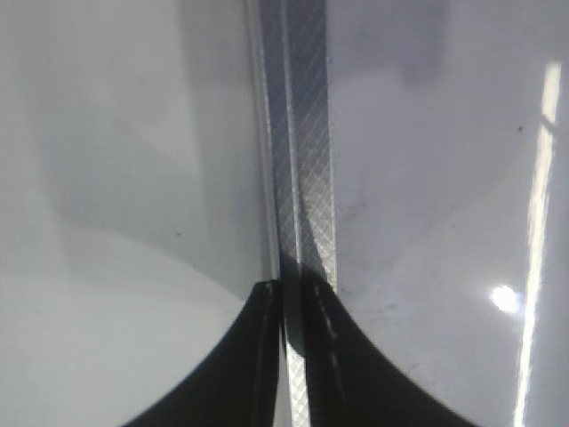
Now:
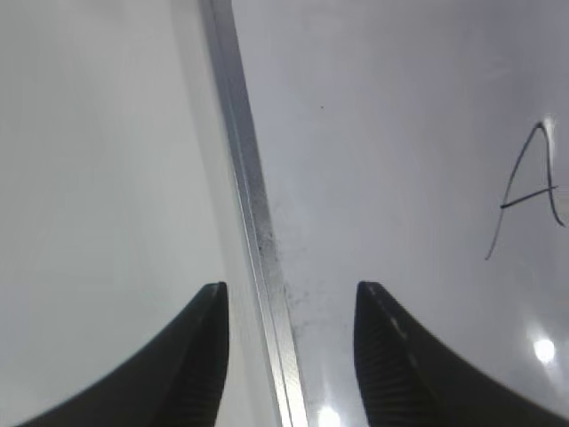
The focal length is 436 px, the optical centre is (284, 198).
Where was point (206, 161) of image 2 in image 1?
[203, 71]
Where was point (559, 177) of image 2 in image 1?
out of view
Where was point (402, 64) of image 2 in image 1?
out of view
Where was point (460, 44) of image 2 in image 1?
out of view
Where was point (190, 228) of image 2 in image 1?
[155, 224]
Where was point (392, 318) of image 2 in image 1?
on the gripper
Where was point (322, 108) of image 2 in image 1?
out of view
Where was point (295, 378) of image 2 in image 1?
out of view
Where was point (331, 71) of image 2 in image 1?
out of view
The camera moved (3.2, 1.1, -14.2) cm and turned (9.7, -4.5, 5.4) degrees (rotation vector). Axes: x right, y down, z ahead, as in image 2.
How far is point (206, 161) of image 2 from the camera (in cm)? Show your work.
Same point in image 1: (203, 71)
Lens distortion: small
Corrected for the turn = (203, 71) rotated by (-9.7, 4.5, -5.4) degrees = (232, 155)
Parallax in x = 232 − 206 = 26 px
Pixels from centre = 232 − 284 = -52 px
Depth = (focal length × move right − pixels from centre × move ahead) ÷ parallax = (436 × 3.2 − (-52) × (-14.2)) ÷ 26 = (1395.2 − 738.4) ÷ 26 = 656.8 ÷ 26 = 25.3 cm
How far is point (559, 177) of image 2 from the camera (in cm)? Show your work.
Same point in image 1: out of view, so can't triangulate
Depth ≈ 29.2 cm
